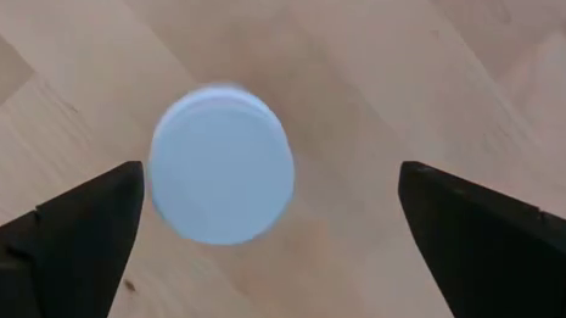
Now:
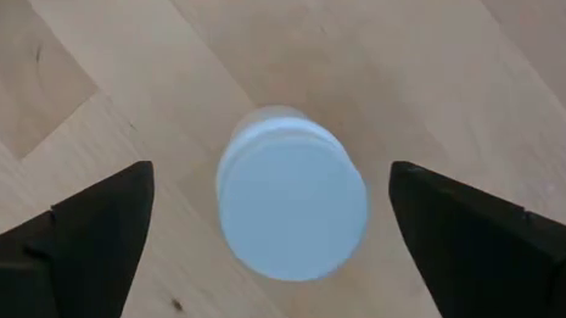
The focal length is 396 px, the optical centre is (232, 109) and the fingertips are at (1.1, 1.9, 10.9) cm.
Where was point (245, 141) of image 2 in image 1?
[176, 111]
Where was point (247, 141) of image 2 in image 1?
[179, 111]
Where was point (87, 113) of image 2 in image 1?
[24, 98]
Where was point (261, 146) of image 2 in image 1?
[191, 115]
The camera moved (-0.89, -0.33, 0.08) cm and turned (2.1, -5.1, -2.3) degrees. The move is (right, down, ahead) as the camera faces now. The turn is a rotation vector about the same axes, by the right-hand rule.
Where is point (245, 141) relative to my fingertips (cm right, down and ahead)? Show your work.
Match in image 1: (176, 111)
Lens distortion: small
Without the rotation = (176, 111) rotated by (-2.1, 5.1, 2.3) degrees = (211, 124)
Shift in x = 211 - 245 = -34 px
Pixels from centre = 211 - 232 = -21 px
Depth = (focal length * move right - pixels from centre * move ahead) / shift = (396 * (-0.89) - (-21) * 0.08) / (-34) = (-352.44 - (-1.68)) / (-34) = -350.76 / (-34) = 10.3 cm
Right of the camera = (x - centre x) * depth / focal length = (245 - 232) * 10.3 / 396 = 0.3 cm
Down from the camera = (y - centre y) * depth / focal length = (141 - 109) * 10.3 / 396 = 0.8 cm
Offset = (right, down, depth) - fingertips = (0.3, 0.8, 10.3) - (1.1, 1.9, 10.9) = (-0.8, -1.1, -0.6) cm
Is that point where the fingertips would close? maybe
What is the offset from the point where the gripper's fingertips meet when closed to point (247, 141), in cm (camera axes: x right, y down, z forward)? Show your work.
Match in image 1: (179, 111)
Lens distortion: small
Without the rotation = (179, 111) rotated by (-2.1, 5.1, 2.3) degrees = (214, 124)
Shift in x = 214 - 247 = -33 px
Pixels from centre = 214 - 232 = -18 px
Depth = (focal length * move right - pixels from centre * move ahead) / shift = (396 * (-0.89) - (-18) * 0.08) / (-33) = (-352.44 - (-1.44)) / (-33) = -351 / (-33) = 10.6 cm
Right of the camera = (x - centre x) * depth / focal length = (247 - 232) * 10.6 / 396 = 0.4 cm
Down from the camera = (y - centre y) * depth / focal length = (141 - 109) * 10.6 / 396 = 0.9 cm
Offset = (right, down, depth) - fingertips = (0.4, 0.9, 10.6) - (1.1, 1.9, 10.9) = (-0.7, -1.0, -0.3) cm
Is that point where the fingertips would close? maybe
